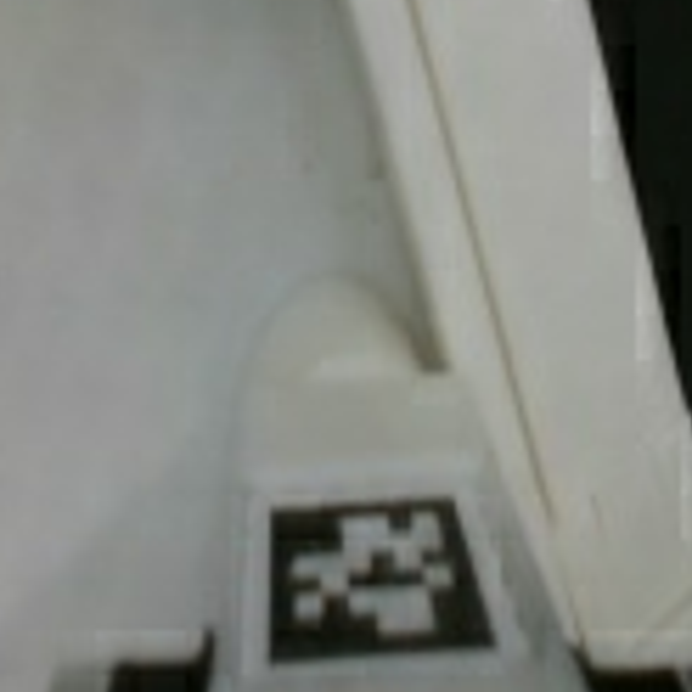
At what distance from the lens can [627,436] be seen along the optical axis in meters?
0.124

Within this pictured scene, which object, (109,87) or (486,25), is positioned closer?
(486,25)

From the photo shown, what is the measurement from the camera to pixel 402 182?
0.381 feet

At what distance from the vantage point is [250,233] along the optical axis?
0.460 feet

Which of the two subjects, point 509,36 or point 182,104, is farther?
point 182,104

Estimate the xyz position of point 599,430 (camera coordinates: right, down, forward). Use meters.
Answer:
(0.035, 0.006, 0.124)

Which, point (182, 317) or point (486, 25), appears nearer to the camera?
point (486, 25)

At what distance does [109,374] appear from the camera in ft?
0.462

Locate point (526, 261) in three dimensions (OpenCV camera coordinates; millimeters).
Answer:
(24, -6, 119)

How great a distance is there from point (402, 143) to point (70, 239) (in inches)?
2.16

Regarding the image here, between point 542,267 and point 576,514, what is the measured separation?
0.069ft

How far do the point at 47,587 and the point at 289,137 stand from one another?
5.7cm

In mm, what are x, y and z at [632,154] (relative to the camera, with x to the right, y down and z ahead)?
(48, -18, 148)

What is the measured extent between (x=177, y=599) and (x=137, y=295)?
3.0 centimetres

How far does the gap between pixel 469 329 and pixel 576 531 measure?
2.3 centimetres

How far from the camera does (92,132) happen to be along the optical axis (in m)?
0.135

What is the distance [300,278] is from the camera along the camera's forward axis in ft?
0.467

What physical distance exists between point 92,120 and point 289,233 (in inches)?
1.25

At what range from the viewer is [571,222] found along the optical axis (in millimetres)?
119

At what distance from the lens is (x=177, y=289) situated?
0.460 feet

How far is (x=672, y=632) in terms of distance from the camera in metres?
0.130
